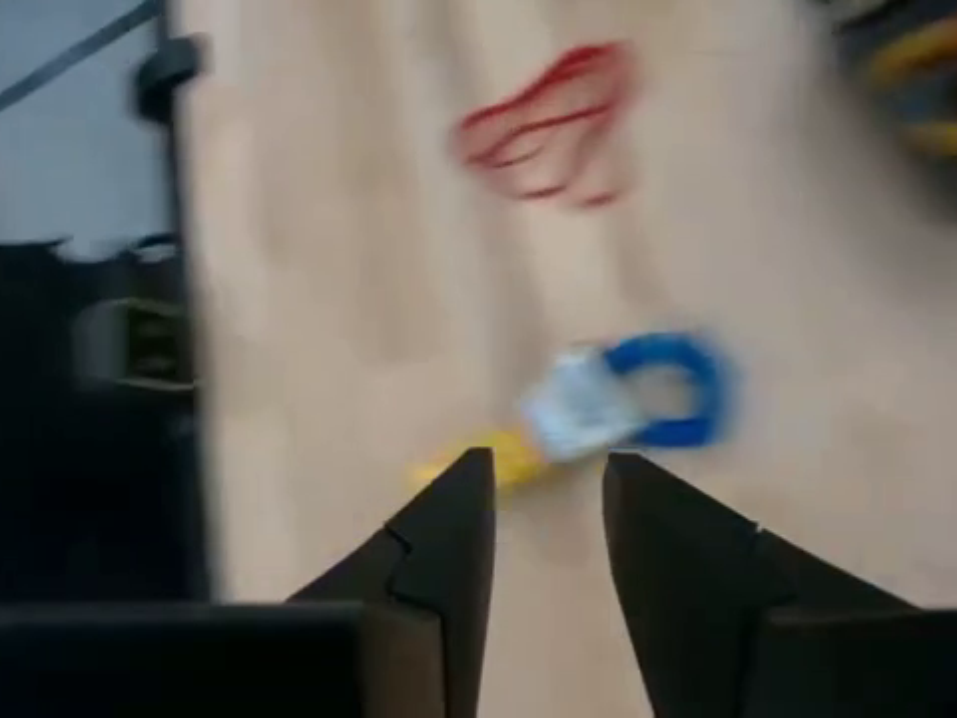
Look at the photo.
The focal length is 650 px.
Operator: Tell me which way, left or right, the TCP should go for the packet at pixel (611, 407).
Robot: Hmm, right.
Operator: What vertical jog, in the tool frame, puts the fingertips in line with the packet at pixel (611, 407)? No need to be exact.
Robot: It's 0.05 m down in the gripper's frame.
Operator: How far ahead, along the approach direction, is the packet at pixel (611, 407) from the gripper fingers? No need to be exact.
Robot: 0.12 m.
